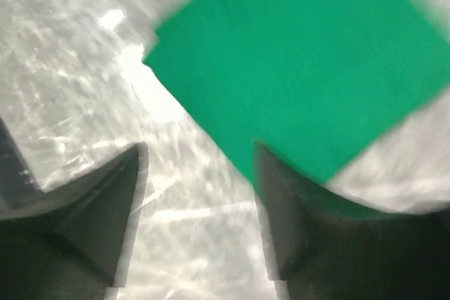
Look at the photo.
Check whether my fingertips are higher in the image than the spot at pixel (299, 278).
Yes
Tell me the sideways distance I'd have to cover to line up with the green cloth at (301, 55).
Right 8 cm
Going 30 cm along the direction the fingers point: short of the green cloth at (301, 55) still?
No
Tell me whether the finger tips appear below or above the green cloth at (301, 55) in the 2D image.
Below
